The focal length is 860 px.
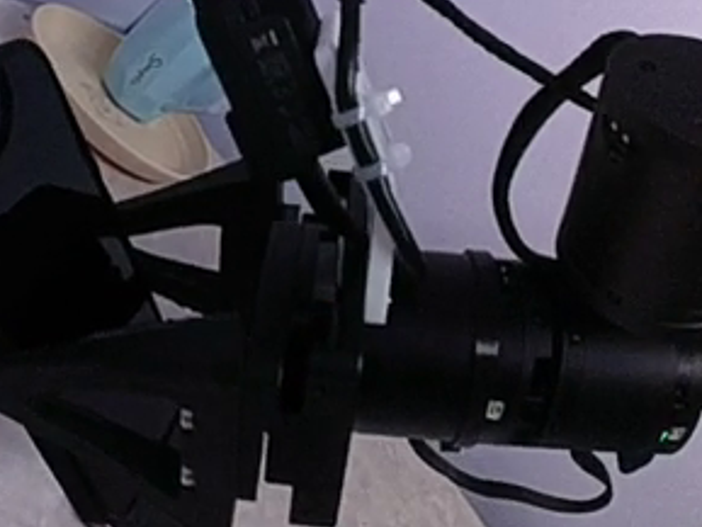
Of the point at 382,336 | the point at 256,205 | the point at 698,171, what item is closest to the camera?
the point at 698,171

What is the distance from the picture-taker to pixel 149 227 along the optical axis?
281 millimetres

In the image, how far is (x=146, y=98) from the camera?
70.0cm

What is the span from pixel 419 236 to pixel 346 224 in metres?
0.654

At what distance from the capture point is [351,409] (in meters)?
0.205

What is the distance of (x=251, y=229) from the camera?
0.275m

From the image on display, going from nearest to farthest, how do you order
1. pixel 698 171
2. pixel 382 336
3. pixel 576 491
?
pixel 698 171 < pixel 382 336 < pixel 576 491

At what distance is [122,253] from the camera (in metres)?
0.276

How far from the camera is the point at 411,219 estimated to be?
87.2 cm

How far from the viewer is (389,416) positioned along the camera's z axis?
0.237 metres

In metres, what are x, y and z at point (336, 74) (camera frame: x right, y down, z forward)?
(-0.003, -0.043, 0.193)

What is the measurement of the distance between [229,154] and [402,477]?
38.4cm

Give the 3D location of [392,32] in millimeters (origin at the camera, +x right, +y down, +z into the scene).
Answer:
(46, -239, 874)

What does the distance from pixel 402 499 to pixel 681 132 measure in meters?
0.531

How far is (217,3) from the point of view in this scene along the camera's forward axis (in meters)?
0.193

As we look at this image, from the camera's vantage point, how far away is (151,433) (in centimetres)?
21.8

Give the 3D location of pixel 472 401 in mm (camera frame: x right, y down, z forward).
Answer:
(34, 38, 235)

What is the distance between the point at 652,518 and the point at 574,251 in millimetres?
683

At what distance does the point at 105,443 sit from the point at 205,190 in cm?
9.4

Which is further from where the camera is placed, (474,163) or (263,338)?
(474,163)

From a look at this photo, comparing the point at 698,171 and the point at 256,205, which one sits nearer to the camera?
the point at 698,171

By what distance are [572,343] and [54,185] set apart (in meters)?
0.156
